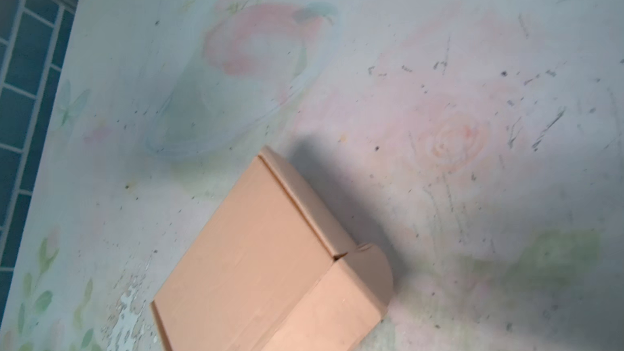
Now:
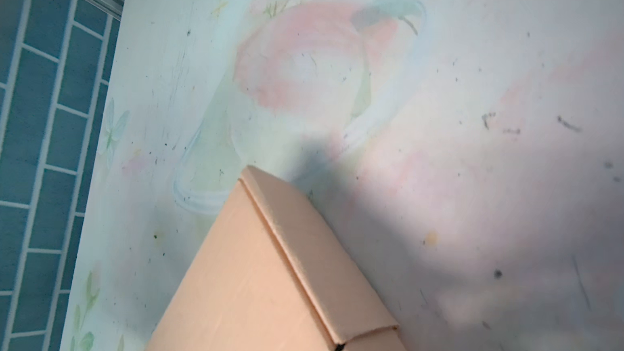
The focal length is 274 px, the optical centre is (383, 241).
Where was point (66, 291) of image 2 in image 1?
[8, 268]
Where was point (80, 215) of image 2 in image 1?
[26, 192]
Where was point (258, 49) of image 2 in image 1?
[223, 35]
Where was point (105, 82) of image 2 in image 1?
[55, 67]
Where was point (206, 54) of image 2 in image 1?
[175, 39]
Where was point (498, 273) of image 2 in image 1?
[376, 148]
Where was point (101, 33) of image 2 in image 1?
[52, 22]
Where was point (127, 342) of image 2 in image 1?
[97, 282]
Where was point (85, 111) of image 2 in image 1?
[33, 92]
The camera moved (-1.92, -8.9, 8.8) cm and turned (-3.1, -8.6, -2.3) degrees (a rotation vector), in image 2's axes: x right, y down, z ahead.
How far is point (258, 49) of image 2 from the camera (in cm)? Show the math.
Same point in image 1: (223, 35)
Lens distortion: small, but non-square pixels can throw off triangulation
Estimated depth ≈ 22.6 cm
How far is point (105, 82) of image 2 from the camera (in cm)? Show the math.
Same point in image 1: (55, 67)
Lens distortion: small, but non-square pixels can throw off triangulation
Estimated depth ≈ 48.2 cm
